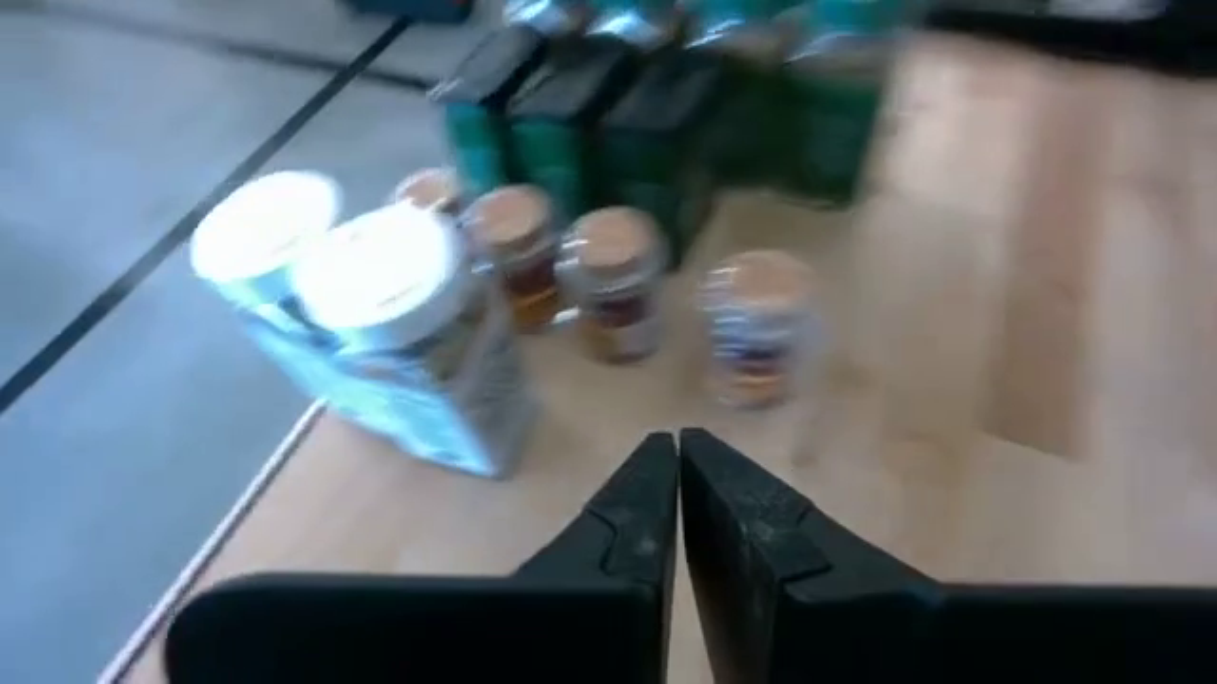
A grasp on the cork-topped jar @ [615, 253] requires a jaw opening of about 4 cm.
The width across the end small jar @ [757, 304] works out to 4 cm.
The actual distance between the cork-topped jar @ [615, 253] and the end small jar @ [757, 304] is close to 6 cm.
